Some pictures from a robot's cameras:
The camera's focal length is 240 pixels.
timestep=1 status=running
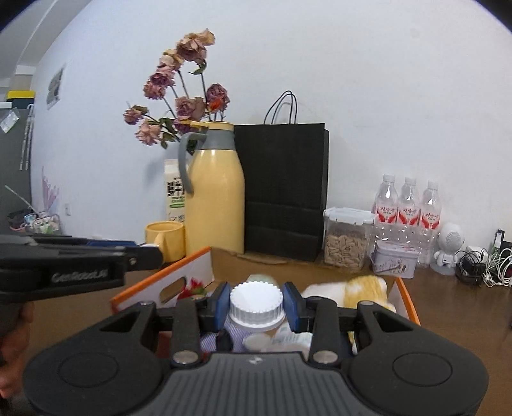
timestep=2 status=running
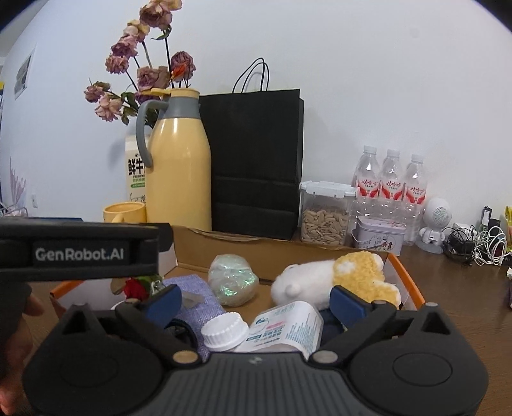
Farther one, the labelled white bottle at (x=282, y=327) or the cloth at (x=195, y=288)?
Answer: cloth
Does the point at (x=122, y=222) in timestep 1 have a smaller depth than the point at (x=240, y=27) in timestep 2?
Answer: no
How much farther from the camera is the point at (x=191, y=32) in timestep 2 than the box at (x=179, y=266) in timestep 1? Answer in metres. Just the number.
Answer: 0.181
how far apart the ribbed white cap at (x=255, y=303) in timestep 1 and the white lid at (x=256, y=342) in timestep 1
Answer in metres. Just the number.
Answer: 0.137
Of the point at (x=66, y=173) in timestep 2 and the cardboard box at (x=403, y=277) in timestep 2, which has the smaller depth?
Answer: cardboard box at (x=403, y=277) in timestep 2
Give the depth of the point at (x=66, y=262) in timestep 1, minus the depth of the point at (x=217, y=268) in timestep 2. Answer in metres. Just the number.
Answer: -0.192
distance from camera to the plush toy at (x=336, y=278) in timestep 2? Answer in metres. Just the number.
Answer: 0.214
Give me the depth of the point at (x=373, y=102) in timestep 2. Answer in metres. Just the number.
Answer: 0.470
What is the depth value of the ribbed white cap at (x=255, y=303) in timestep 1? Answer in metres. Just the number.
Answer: 0.123
